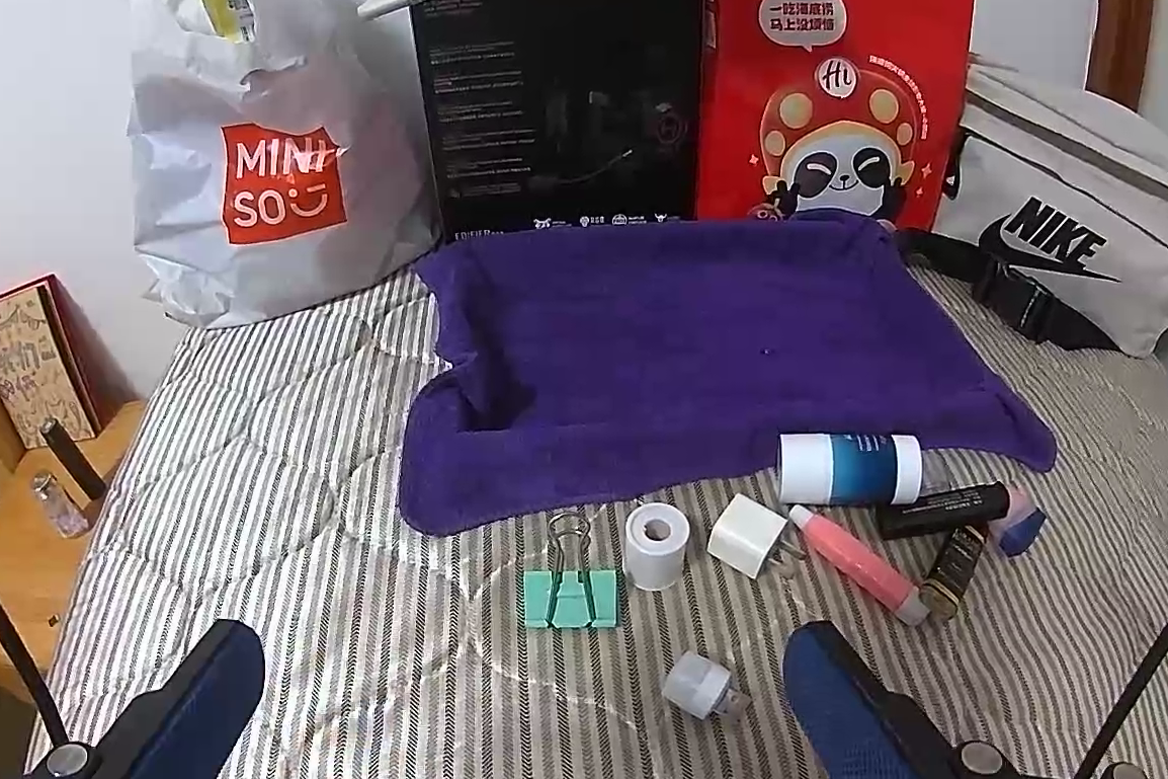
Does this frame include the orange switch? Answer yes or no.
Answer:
no
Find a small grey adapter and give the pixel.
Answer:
(698, 687)
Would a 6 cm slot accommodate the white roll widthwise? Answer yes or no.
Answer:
yes
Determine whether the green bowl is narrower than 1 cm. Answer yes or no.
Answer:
not in view
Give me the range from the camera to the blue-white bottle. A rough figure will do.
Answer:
28 cm
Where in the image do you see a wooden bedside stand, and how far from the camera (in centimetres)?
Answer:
(29, 571), 52 cm
